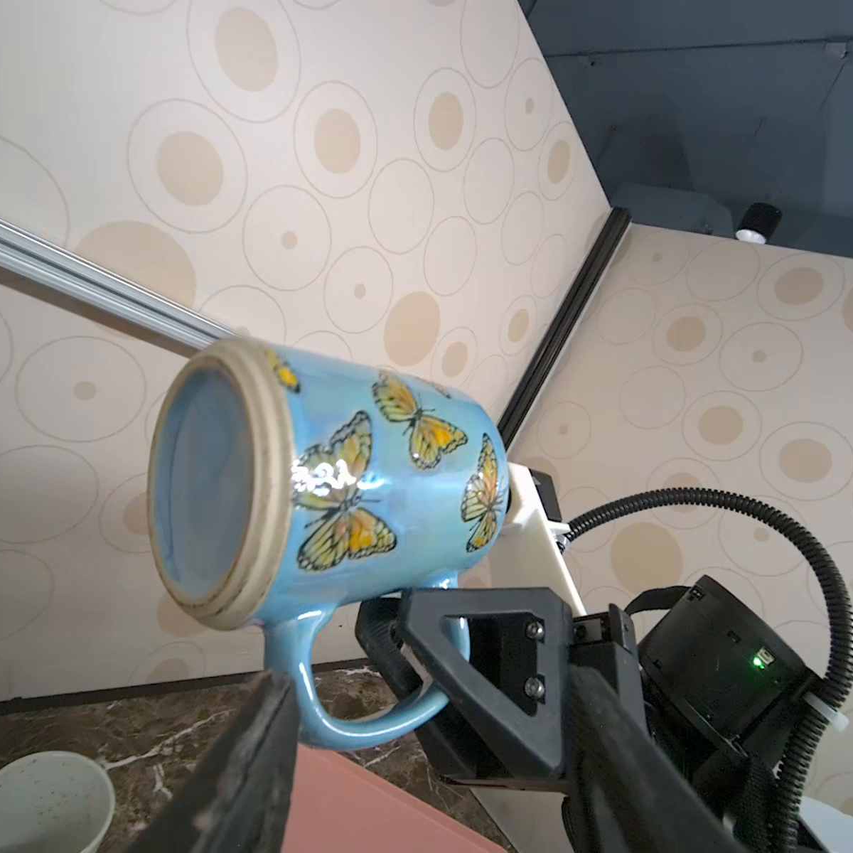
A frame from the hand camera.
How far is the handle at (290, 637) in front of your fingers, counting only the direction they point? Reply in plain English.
Along the gripper's pointing direction, the handle at (290, 637) lies ahead of the fingertips by 4.1 cm.

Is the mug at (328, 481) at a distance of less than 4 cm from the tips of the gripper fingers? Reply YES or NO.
NO

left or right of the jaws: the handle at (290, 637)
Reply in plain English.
Relative to the gripper, the handle at (290, 637) is on the left.

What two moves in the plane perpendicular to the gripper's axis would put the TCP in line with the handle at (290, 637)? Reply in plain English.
To center the handle at (290, 637) on the tool axis, the gripper moves 4.1 cm left and 3.0 cm down.

